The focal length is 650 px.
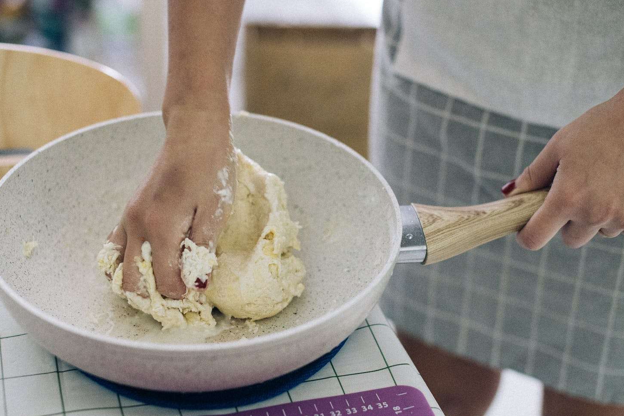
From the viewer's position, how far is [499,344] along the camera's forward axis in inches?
44.1

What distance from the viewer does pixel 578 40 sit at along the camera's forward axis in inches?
34.3

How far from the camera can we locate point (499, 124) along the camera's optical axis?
3.18ft

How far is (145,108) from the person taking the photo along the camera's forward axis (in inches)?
86.9

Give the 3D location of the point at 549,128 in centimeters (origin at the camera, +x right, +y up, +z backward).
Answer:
(34, 11, -94)

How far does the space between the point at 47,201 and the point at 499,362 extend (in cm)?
79

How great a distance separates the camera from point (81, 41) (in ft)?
7.25

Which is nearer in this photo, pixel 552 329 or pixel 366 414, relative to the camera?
pixel 366 414

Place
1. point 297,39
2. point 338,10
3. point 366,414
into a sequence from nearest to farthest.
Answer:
1. point 366,414
2. point 297,39
3. point 338,10

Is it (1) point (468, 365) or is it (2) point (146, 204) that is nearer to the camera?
(2) point (146, 204)

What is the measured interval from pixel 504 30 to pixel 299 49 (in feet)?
3.59

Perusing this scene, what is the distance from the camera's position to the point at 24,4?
80.6 inches

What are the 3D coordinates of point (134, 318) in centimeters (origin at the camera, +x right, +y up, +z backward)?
(-19, -12, -70)

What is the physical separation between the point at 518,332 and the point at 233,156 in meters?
0.65

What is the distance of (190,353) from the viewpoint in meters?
0.50

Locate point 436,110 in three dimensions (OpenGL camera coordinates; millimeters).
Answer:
(194, 152, -1017)

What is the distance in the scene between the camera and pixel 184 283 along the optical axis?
66 centimetres

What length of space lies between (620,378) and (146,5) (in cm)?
161

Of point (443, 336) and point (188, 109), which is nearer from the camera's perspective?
point (188, 109)

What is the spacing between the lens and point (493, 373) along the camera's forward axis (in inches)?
47.8

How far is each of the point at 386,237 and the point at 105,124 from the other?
15.1 inches

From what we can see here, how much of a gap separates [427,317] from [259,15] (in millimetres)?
1371

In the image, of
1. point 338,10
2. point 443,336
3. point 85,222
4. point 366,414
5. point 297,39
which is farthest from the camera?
point 338,10
